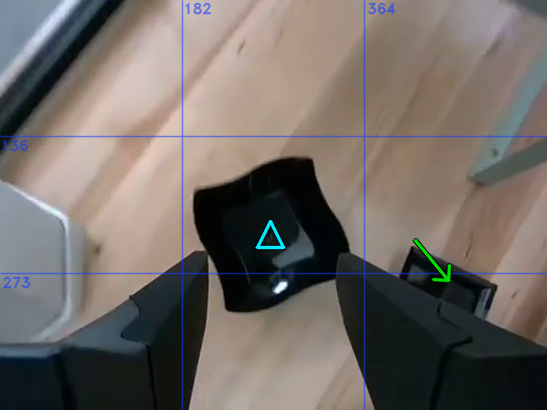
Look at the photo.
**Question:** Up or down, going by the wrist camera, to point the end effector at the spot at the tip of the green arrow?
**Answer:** It's down.

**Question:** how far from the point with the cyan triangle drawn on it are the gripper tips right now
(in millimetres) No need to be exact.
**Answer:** About 163 millimeters.

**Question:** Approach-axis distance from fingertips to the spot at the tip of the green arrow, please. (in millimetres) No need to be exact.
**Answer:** Approx. 130 millimeters.

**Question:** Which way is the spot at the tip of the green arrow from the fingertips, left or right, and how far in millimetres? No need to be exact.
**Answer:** Close to 133 millimeters right.

